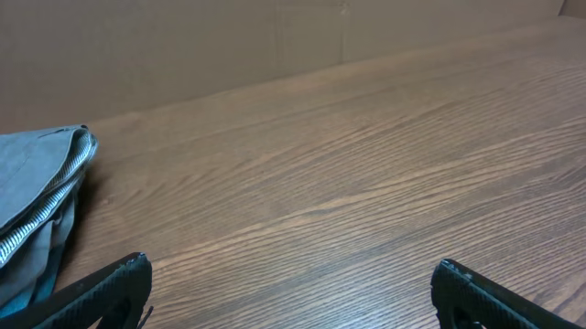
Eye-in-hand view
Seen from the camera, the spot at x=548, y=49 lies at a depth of 25 in.
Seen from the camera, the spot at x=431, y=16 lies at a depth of 26 in.
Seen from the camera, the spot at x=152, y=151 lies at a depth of 18 in.
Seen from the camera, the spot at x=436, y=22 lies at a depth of 27 in.
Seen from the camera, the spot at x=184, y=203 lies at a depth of 14 in.
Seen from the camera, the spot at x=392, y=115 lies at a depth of 18 in.
